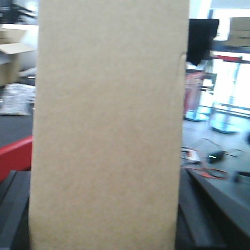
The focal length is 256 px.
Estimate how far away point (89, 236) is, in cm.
8.2
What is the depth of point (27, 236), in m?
0.082
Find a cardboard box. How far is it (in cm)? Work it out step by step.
Pixel: (107, 119)
Edge pixels: (34, 121), (182, 128)
Apparent span = √((182 − 34)² + (128 − 121)²) = 148 px
True span ≈ 4.7 cm
Depth = focal length × true span ÷ apparent span = 256 × 4.7 ÷ 148 = 8.1 cm
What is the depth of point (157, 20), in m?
0.080
